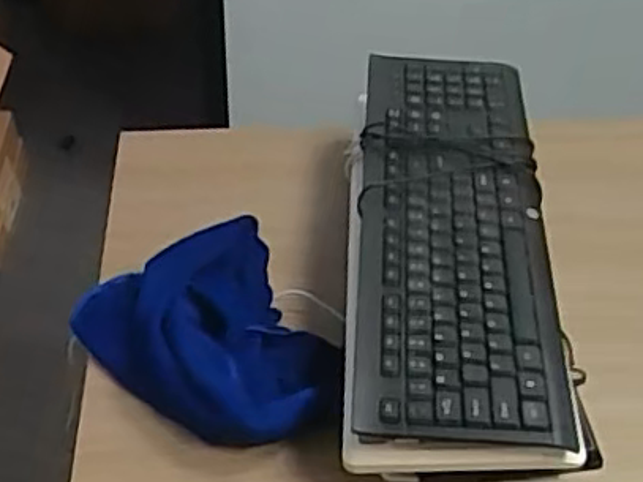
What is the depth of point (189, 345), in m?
0.69
